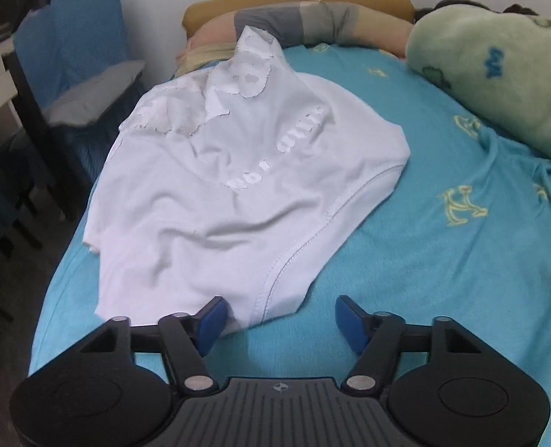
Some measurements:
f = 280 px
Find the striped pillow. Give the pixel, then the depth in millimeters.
(297, 22), 551 mm

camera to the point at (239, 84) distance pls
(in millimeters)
257 mm

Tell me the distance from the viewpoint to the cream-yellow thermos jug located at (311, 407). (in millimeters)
can't see any cream-yellow thermos jug

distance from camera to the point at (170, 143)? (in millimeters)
221 mm

